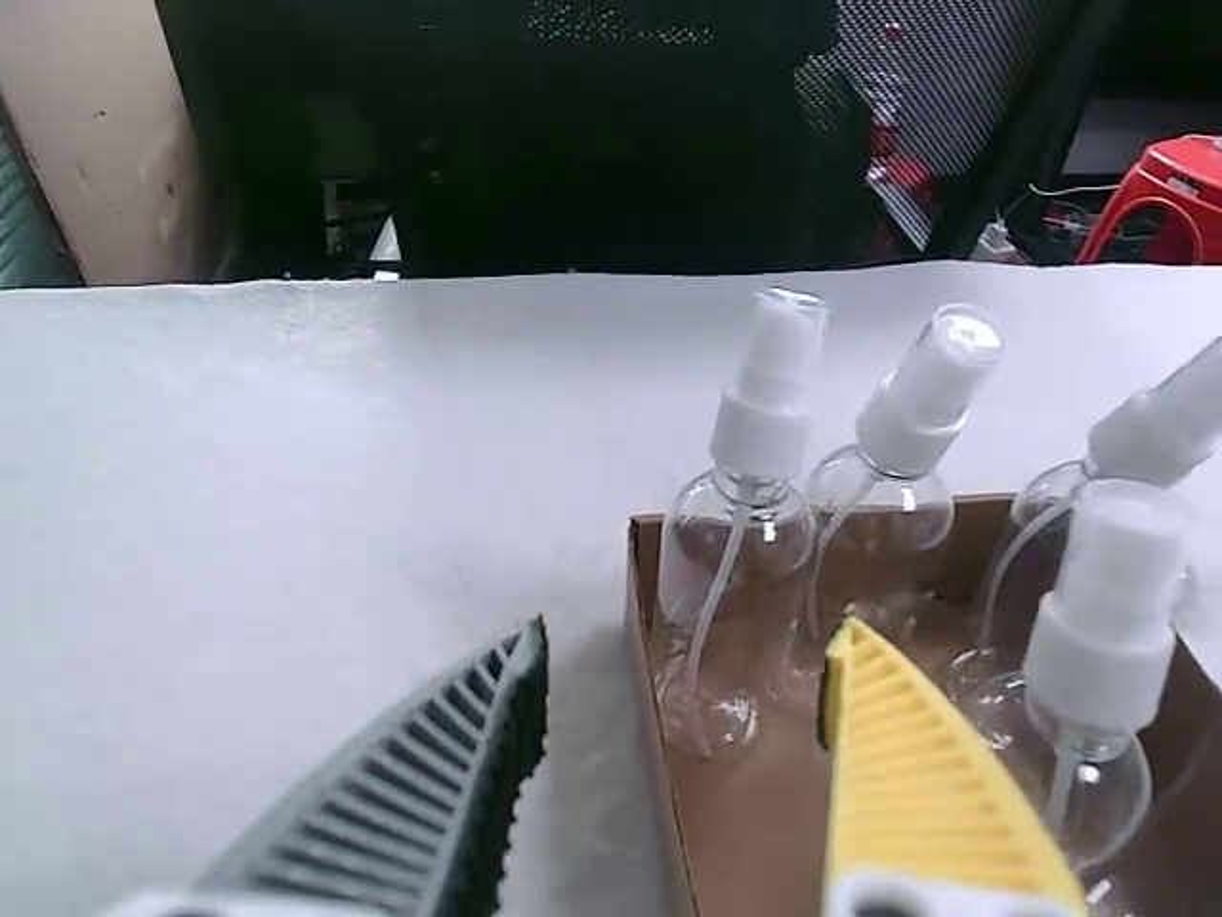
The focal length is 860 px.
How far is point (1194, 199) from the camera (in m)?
1.491
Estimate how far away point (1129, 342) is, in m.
0.487
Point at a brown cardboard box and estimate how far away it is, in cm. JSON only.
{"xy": [739, 816], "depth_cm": 27.1}
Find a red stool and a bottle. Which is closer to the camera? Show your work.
Red stool: pixel (1173, 182), depth ≈ 152.7 cm
Bottle: pixel (739, 524), depth ≈ 22.1 cm
Comparison: 22.1 < 152.7
Answer: bottle
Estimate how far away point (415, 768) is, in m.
0.093
